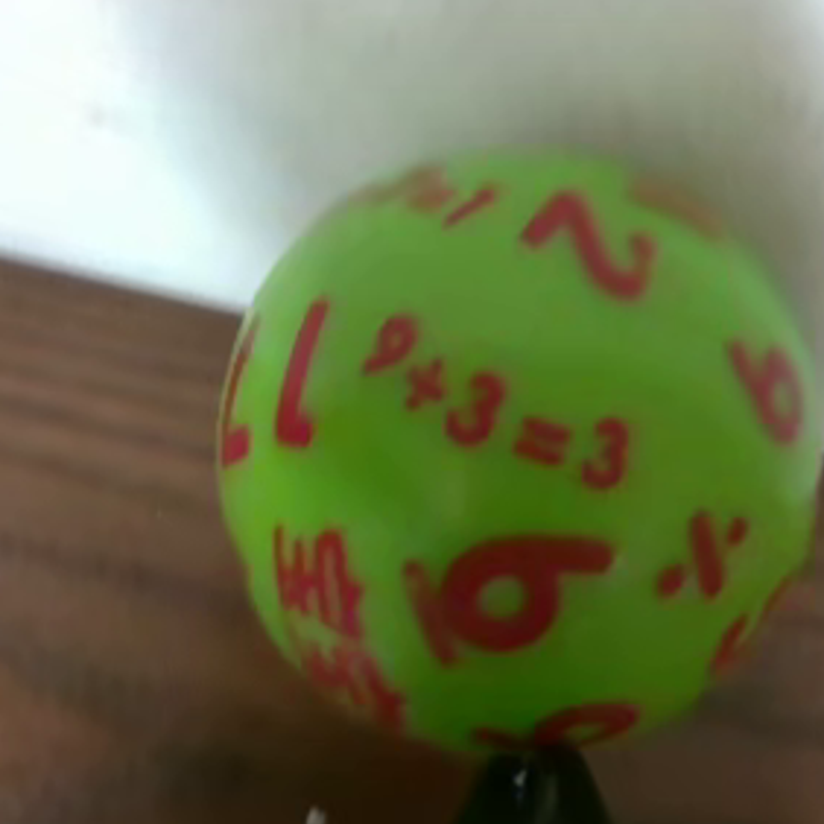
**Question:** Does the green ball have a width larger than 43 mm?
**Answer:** Yes.

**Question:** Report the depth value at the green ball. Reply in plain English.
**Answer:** The green ball sits 79 mm from the camera.

